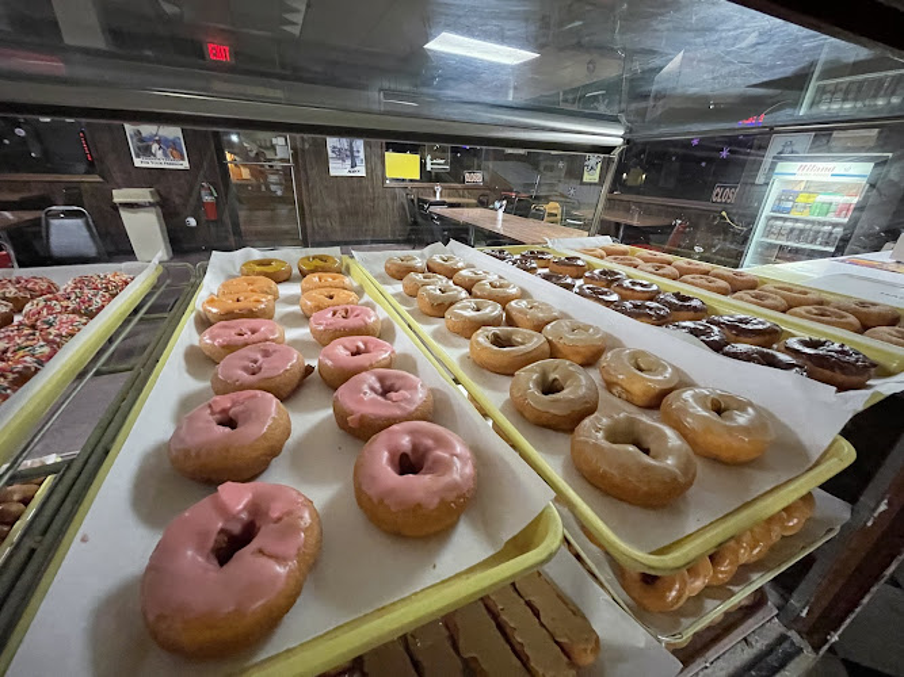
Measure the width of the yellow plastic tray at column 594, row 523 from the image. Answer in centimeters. Maybe 26.9 cm.
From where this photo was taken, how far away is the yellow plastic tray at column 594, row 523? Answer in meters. It's roughly 0.368 m from the lens.
